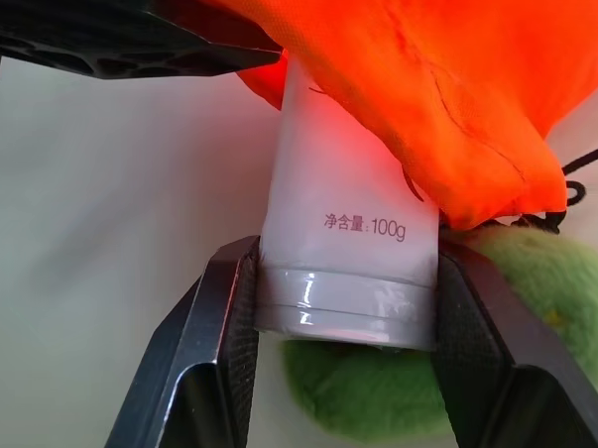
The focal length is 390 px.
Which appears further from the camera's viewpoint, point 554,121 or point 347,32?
point 554,121

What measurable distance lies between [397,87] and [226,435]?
0.230ft

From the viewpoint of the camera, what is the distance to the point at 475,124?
0.079 meters

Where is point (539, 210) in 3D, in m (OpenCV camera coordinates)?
(0.054, -0.003, 0.087)

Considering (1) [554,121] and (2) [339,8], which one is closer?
(2) [339,8]

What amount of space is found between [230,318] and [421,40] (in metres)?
0.066

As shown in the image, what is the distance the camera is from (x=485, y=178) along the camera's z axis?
0.257 feet

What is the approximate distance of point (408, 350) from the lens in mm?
89

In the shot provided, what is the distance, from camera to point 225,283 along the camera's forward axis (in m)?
0.072

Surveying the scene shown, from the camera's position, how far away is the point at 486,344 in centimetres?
6.2

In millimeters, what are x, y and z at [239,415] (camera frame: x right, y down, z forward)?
(-10, 33, 67)

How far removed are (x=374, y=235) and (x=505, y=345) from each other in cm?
3.0

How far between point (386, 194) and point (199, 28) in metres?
0.049

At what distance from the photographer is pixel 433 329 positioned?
0.261 ft

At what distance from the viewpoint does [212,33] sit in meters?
0.077

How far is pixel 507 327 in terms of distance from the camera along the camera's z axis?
0.201ft

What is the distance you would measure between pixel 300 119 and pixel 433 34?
33 mm

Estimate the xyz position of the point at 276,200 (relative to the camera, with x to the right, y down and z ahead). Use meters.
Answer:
(-0.005, -0.005, 0.087)

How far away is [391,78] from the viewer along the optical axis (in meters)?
0.075

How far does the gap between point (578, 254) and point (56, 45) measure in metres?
0.119
